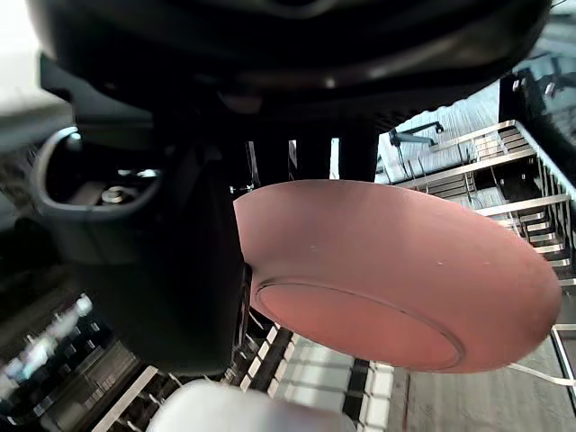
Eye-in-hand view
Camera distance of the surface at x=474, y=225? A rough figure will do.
Around 0.08 meters
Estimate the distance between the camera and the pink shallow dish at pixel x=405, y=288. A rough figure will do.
Around 0.08 meters
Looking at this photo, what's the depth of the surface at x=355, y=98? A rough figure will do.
Around 0.06 meters
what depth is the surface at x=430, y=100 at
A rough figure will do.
Around 0.06 meters
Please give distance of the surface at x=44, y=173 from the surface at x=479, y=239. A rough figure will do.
Around 0.10 meters
